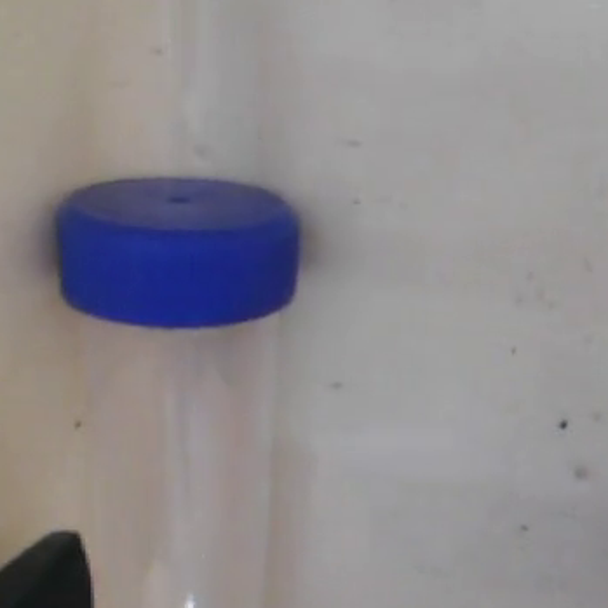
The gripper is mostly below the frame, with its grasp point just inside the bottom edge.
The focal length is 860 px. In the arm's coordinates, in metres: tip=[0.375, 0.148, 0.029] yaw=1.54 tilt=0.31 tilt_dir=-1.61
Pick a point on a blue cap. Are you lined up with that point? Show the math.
Blue cap: pixel (176, 253)
Where the gripper would land: (408, 500)
Error right in the image ≈ -0.026 m
Error up in the image ≈ 0.045 m
Image right, in the arm's axes = (cos(yaw), sin(yaw)) = (cos(1.54), sin(1.54)) = (0.031, 1.000)
Image up, in the arm's axes = (-sin(yaw), cos(yaw)) = (-1.000, 0.031)
Move = error right × image right + error up × image up = -0.026 × (0.031, 1.000) + 0.045 × (-1.000, 0.031) = (-0.046, -0.025) m
Goal = tip + move = (0.375, 0.148) + (-0.046, -0.025) = (0.329, 0.123) m
Length of the move = √((-0.046)² + (-0.025)²) = 0.052 m
Lined up (within 0.02 m)? 0.052 ≥ 0.02, so no
